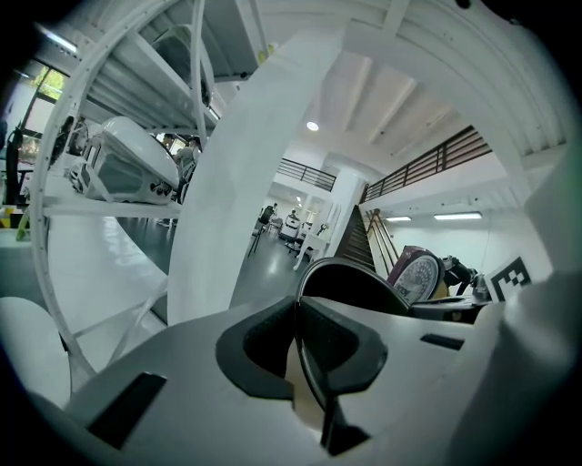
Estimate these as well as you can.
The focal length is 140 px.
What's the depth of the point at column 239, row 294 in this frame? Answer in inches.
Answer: Approximately 53.8 in.
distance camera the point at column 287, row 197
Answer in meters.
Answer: Estimated at 5.856 m.
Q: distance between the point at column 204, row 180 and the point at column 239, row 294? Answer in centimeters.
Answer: They're about 133.3 cm apart.
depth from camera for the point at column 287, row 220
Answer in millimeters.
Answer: The camera is 5247 mm from the point at column 287, row 220.
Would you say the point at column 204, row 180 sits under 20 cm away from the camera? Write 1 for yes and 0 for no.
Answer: 0
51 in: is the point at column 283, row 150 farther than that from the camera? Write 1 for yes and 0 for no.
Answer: 0
